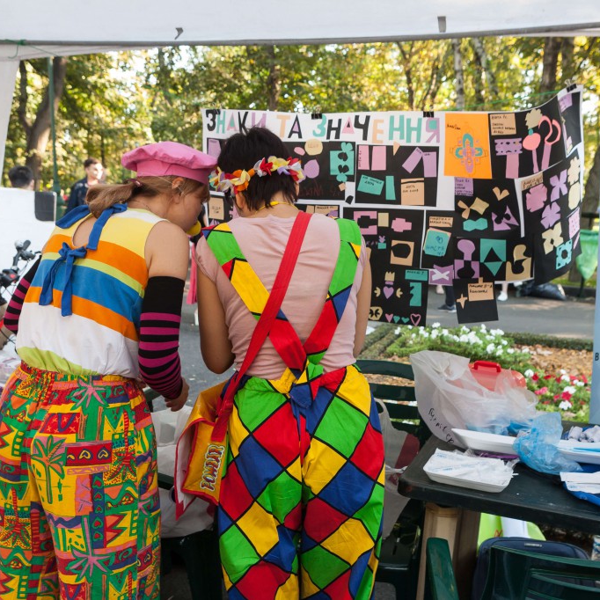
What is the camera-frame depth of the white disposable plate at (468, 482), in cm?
186.9
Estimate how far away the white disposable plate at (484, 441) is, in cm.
214.3
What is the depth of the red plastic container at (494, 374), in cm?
241.6
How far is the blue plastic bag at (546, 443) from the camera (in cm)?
203.9
